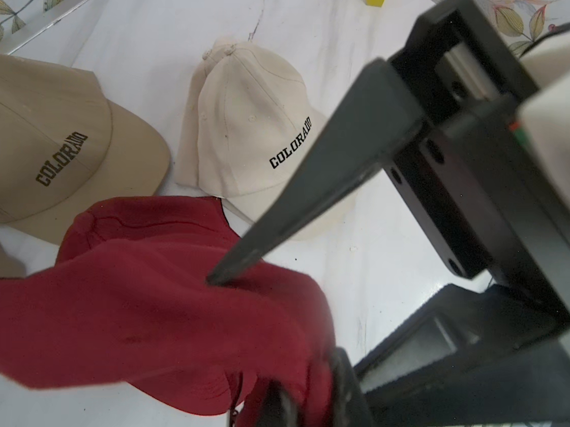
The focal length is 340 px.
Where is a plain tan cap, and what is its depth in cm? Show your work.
Position in the image: (45, 150)
Edges: (25, 231), (73, 69)
Size in pixels = √((73 − 25)² + (231 − 69)²) = 169 px
Physical size ≈ 19.2 cm
Depth = focal length × physical size ÷ size in pixels = 340 × 19.2 ÷ 169 = 38.6 cm
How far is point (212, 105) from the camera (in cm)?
38.0
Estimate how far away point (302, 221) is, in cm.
9.5
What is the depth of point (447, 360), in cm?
9.7
